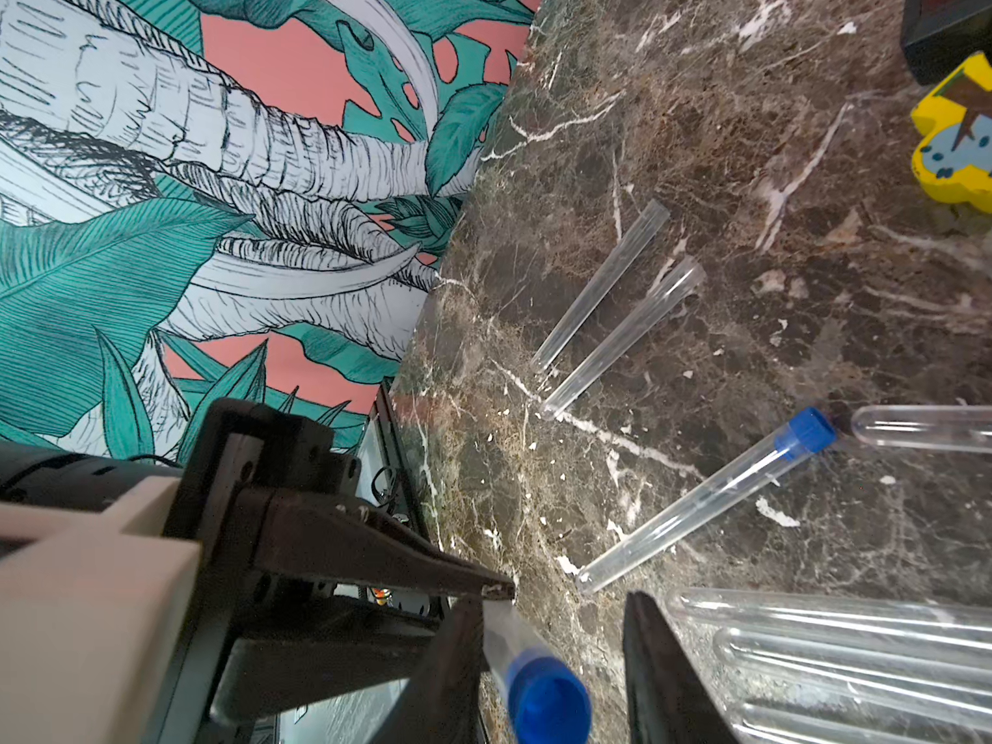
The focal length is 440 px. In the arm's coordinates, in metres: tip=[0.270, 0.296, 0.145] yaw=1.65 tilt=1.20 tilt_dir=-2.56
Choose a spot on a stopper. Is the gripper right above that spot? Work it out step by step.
Stopper: pixel (546, 697)
Where the gripper would land: (548, 614)
Error right in the picture ~ 0.002 m
Error up in the picture ~ -0.013 m
Picture right, in the arm's axes = (cos(yaw), sin(yaw)) = (cos(1.65), sin(1.65)) = (-0.079, 0.997)
Picture up, in the arm's axes = (-sin(yaw), cos(yaw)) = (-0.997, -0.079)
Move = error right * picture right + error up * picture up = 0.002 * (-0.079, 0.997) + (-0.013) * (-0.997, -0.079) = (0.013, 0.003) m
New position = tip + move = (0.270, 0.296) + (0.013, 0.003) = (0.283, 0.299) m
Length of the move = sqrt(0.013**2 + 0.003**2) = 0.013 m
Lined up (within 0.02 m)? 0.013 < 0.02, so yes
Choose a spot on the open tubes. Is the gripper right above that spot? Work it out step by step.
Open tubes: pixel (603, 280)
Where the gripper would land: (548, 614)
Error right in the picture ~ -0.086 m, after correcting for the viewing angle (in raw pixels, the point is right of the landing spot)
Error up in the picture ~ 0.199 m
Picture right, in the arm's axes = (cos(yaw), sin(yaw)) = (cos(1.65), sin(1.65)) = (-0.079, 0.997)
Picture up, in the arm's axes = (-sin(yaw), cos(yaw)) = (-0.997, -0.079)
Move = error right * picture right + error up * picture up = -0.086 * (-0.079, 0.997) + 0.199 * (-0.997, -0.079) = (-0.192, -0.101) m
New position = tip + move = (0.270, 0.296) + (-0.192, -0.101) = (0.078, 0.195) m
Length of the move = sqrt((-0.192)**2 + (-0.101)**2) = 0.217 m
Lined up (within 0.02 m)? 0.217 >= 0.02, so no
